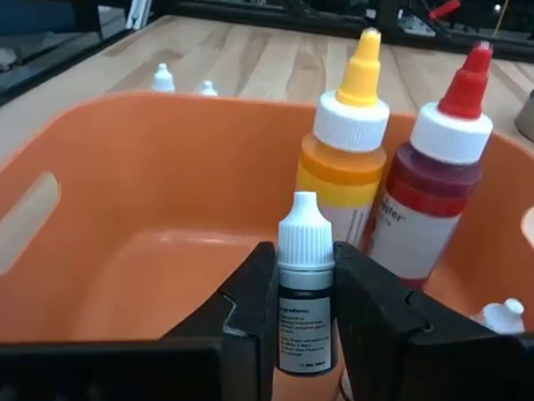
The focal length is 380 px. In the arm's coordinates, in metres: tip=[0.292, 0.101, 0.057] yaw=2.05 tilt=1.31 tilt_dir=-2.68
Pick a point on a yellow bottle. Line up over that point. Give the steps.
Yellow bottle: at (342, 154)
Going straight down, the gripper lands at: (312, 263)
Gap right in the picture ≈ 0.014 m
Gap up in the picture ≈ 0.045 m
Picture right, in the arm's axes = (cos(yaw), sin(yaw)) = (cos(2.05), sin(2.05)) = (-0.461, 0.887)
Picture up, in the arm's axes = (-sin(yaw), cos(yaw)) = (-0.887, -0.461)
Move = gap right × picture right + gap up × picture up = 0.014 × (-0.461, 0.887) + 0.045 × (-0.887, -0.461) = (-0.046, -0.008) m
Goal = tip + move = (0.292, 0.101) + (-0.046, -0.008) = (0.246, 0.093) m
Length of the move = √((-0.046)² + (-0.008)²) = 0.047 m
Lined up already (within 0.02 m)? 0.047 ≥ 0.02, so no
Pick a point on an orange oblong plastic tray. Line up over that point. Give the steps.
Orange oblong plastic tray: at (98, 237)
Going straight down, the gripper lands at: (312, 263)
Gap right in the picture ≈ -0.093 m
Gap up in the picture ≈ 0.056 m
Picture right, in the arm's axes = (cos(yaw), sin(yaw)) = (cos(2.05), sin(2.05)) = (-0.461, 0.887)
Picture up, in the arm's axes = (-sin(yaw), cos(yaw)) = (-0.887, -0.461)
Move = gap right × picture right + gap up × picture up = -0.093 × (-0.461, 0.887) + 0.056 × (-0.887, -0.461) = (-0.007, -0.108) m
Goal = tip + move = (0.292, 0.101) + (-0.007, -0.108) = (0.285, -0.007) m
Length of the move = √((-0.007)² + (-0.108)²) = 0.108 m
Lined up already (within 0.02 m)? 0.108 ≥ 0.02, so no
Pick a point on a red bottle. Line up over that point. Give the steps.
Red bottle: at (435, 166)
Going straight down, the gripper lands at: (312, 263)
Gap right in the picture ≈ 0.049 m
Gap up in the picture ≈ 0.044 m
Picture right, in the arm's axes = (cos(yaw), sin(yaw)) = (cos(2.05), sin(2.05)) = (-0.461, 0.887)
Picture up, in the arm's axes = (-sin(yaw), cos(yaw)) = (-0.887, -0.461)
Move = gap right × picture right + gap up × picture up = 0.049 × (-0.461, 0.887) + 0.044 × (-0.887, -0.461) = (-0.062, 0.023) m
Goal = tip + move = (0.292, 0.101) + (-0.062, 0.023) = (0.230, 0.124) m
Length of the move = √((-0.062)² + 0.023²) = 0.066 m
Lined up already (within 0.02 m)? 0.066 ≥ 0.02, so no
